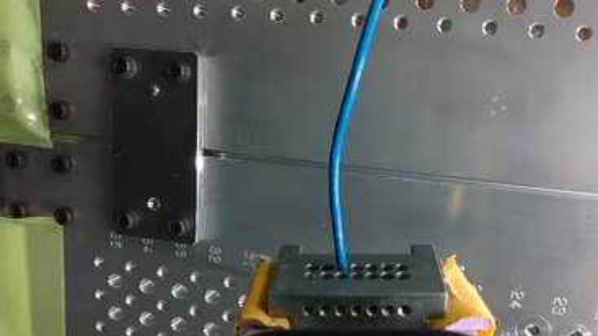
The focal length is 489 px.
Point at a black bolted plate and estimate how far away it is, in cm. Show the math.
Position in the image: (153, 142)
Edge pixels: (153, 51), (153, 238)
Apparent size = 238 - 51 = 187 px
Actual size ≈ 9.8 cm
Distance = focal length · actual size / apparent size = 489 · 9.8 / 187 = 25.6 cm
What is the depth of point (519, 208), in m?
0.234
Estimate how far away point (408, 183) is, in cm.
24.2
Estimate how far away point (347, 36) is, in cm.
23.3
